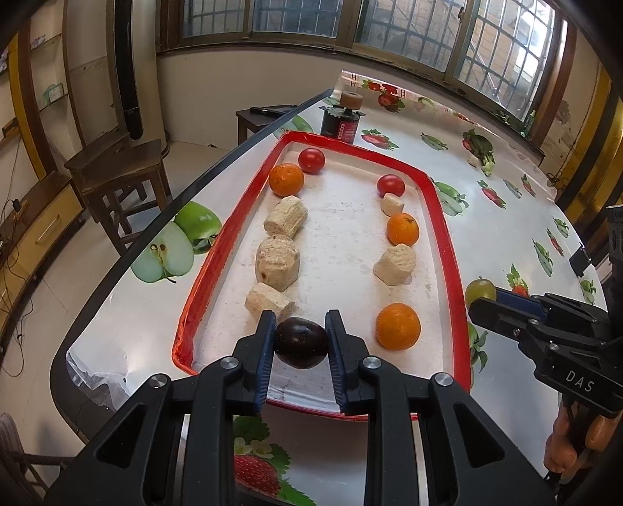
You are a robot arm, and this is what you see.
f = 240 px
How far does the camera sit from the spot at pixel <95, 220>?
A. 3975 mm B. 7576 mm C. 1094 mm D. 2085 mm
C
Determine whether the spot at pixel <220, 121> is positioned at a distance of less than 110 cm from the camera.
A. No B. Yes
A
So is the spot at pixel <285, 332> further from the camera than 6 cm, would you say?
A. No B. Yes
B
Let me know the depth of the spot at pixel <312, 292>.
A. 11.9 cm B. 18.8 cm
B
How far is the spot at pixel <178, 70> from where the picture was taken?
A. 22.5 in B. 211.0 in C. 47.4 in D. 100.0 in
C
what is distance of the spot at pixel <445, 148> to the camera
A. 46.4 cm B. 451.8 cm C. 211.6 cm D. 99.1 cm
A
